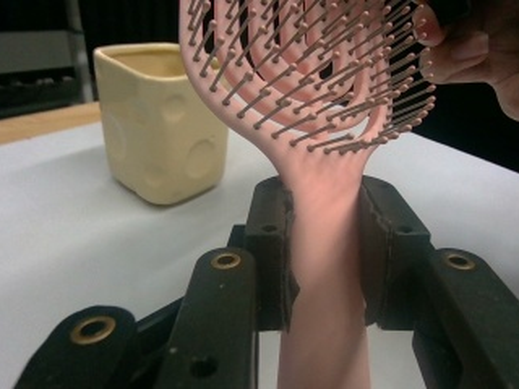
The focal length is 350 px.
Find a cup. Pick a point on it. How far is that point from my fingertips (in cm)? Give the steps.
Where the fingertips would meet: pixel (318, 218), depth ≈ 11.4 cm
Cup: pixel (166, 135), depth ≈ 25.1 cm
Forward = object depth − fingertip depth = 25.1 − 11.4 = 13.7 cm
Right of the fingertips ≈ -9.7 cm
Down from the fingertips ≈ -5.0 cm
Straight-line distance = √(forward² + right² + down²) = √(13.7² + (-9.7)² + (-5.0)²) = 17.5 cm
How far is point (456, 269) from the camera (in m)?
0.07
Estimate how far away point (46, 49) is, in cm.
149.4
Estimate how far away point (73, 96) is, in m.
1.81
